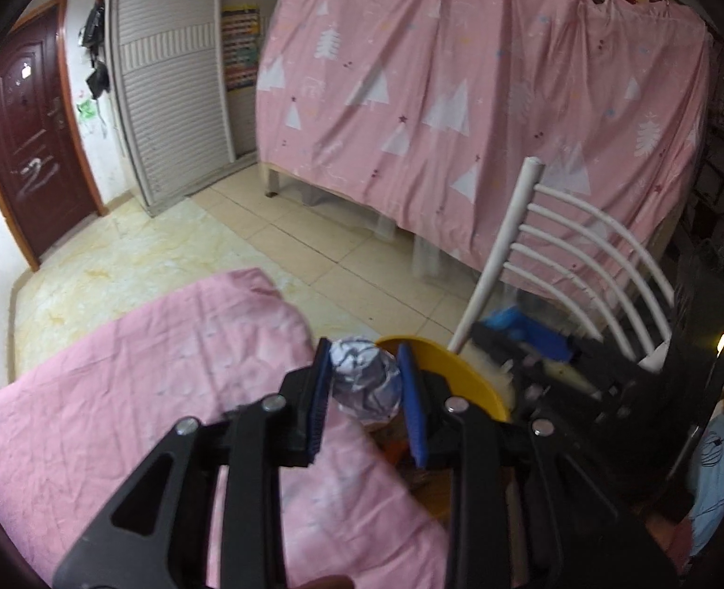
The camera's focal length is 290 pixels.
The camera is separated from pixel (277, 463) by 0.06 m.
The photo places the table @ (125, 385) at a depth of 0.18 m.
The pink curtain @ (454, 103) is more remote from the camera than the crumpled white paper ball @ (365, 383) by 0.75 m.
